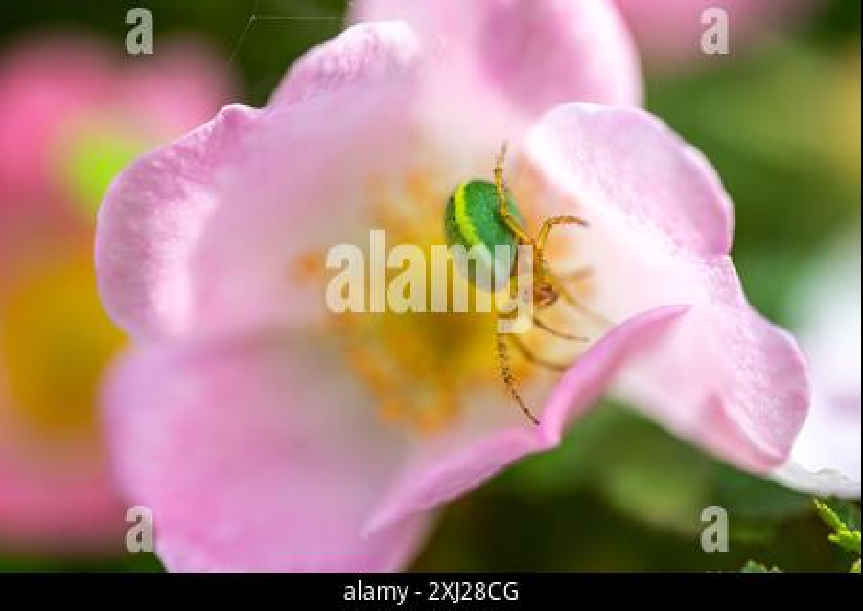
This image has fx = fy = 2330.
> Before I go further, how long is the green spider (cm)? No need to be exact.
2
